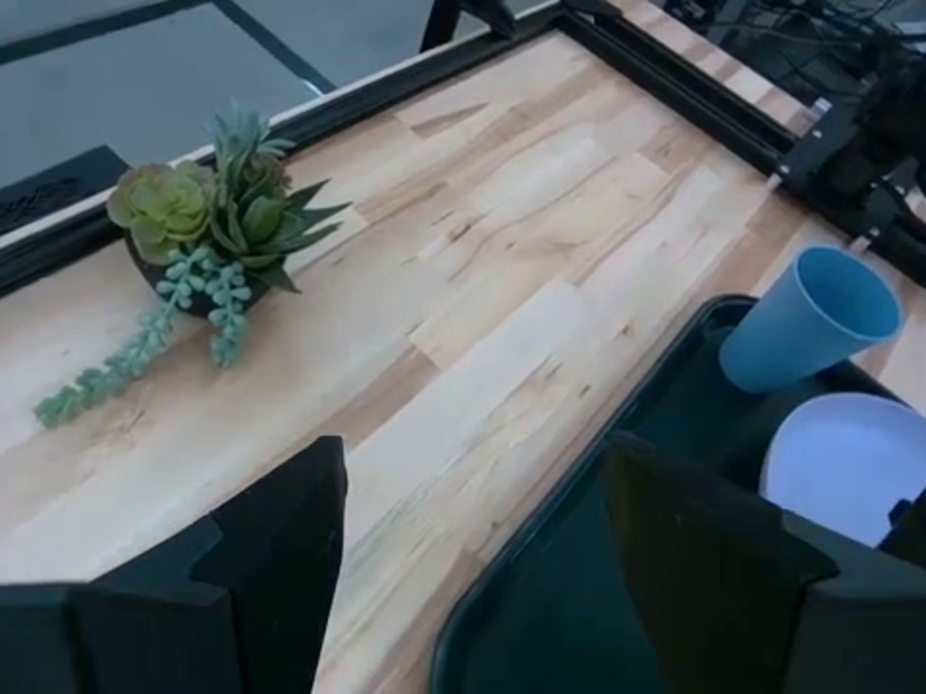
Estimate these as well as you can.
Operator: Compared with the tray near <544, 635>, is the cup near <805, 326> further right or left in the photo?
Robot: right
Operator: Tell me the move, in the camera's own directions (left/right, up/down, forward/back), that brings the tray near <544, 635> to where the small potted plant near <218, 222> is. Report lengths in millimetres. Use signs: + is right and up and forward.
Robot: (-191, +242, -3)
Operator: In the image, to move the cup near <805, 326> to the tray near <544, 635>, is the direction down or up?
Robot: down
